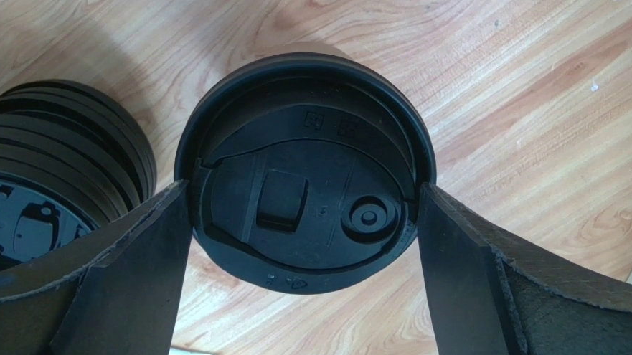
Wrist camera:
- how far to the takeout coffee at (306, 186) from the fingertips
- 0.2in
